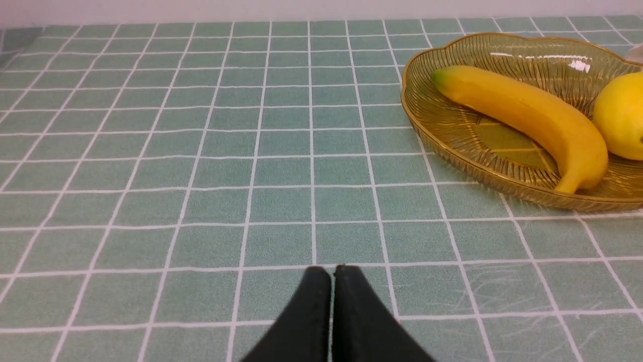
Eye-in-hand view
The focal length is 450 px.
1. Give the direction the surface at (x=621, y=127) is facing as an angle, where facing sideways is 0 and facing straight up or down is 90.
about 18°
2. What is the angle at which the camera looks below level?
about 41°
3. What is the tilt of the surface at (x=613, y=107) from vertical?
about 30°
